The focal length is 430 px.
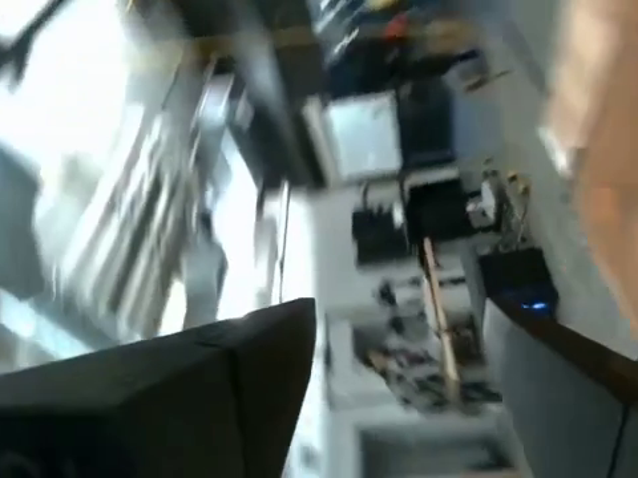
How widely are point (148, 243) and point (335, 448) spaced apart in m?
2.315

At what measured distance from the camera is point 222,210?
434.6 cm

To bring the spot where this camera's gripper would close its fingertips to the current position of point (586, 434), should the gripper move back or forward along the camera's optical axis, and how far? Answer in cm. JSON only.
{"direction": "back", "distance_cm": 4.7}

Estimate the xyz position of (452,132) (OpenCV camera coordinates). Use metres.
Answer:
(1.466, -1.171, 4.606)

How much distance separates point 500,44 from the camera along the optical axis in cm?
311.5

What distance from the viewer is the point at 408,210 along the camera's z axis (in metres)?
4.069

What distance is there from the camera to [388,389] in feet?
12.352

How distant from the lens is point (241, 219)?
4.546 metres

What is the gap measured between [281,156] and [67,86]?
95.05 inches

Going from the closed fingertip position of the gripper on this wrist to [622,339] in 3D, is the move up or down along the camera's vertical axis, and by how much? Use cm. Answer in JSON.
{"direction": "down", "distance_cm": 46.2}

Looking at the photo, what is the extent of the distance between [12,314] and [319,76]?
10.749 feet

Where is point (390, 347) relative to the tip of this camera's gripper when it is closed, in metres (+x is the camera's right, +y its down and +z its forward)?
(0.635, 0.970, 3.778)

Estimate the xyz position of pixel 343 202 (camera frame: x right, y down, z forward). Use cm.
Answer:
(29.6, -42.3, 500.8)

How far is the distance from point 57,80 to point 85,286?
1374mm

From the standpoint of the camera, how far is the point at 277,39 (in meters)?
4.222

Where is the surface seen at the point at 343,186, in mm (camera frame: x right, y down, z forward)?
(306, -629, 5176)

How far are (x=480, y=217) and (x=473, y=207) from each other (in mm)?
108

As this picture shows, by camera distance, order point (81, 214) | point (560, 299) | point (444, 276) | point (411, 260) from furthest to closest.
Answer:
point (411, 260) > point (444, 276) > point (81, 214) > point (560, 299)

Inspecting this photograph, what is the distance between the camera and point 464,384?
327.0 centimetres

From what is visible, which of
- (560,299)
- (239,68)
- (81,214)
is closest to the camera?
(560,299)

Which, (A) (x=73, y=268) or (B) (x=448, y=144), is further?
(B) (x=448, y=144)

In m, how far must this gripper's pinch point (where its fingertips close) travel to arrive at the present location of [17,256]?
2.990

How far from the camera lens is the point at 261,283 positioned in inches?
175.29

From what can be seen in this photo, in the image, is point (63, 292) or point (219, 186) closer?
point (63, 292)

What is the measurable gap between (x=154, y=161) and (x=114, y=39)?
0.969 meters

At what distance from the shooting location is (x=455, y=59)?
3722 mm

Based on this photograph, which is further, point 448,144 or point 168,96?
point 448,144
